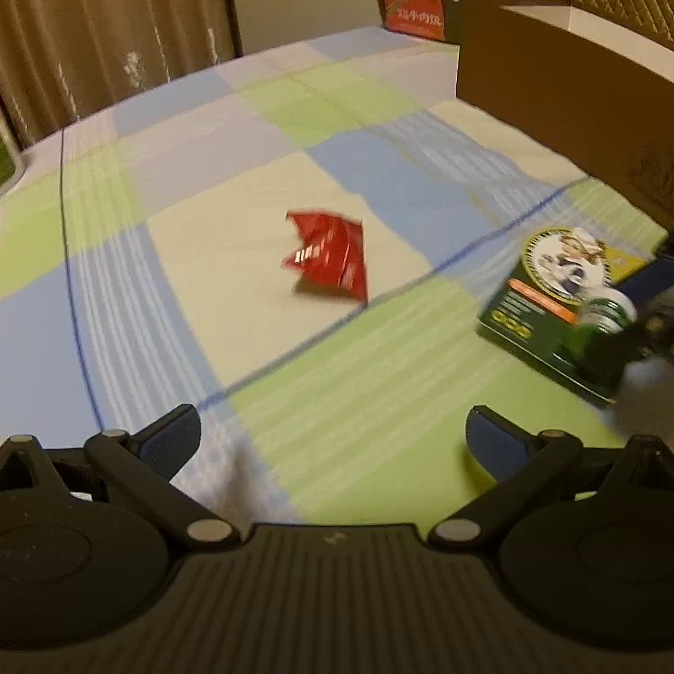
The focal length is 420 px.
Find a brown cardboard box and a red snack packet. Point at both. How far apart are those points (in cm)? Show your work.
Brown cardboard box: at (628, 125), depth ≈ 25.7 cm
Red snack packet: at (331, 253), depth ≈ 23.7 cm
Difference in the image plane ≈ 26.4 cm
Depth difference = 25.7 - 23.7 = 2.0 cm
Distance = √(difference in the image plane² + depth difference²) = √(26.4² + 2.0²) = 26.5 cm
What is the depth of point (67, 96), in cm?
102.4
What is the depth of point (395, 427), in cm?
19.4
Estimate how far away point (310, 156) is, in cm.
33.8
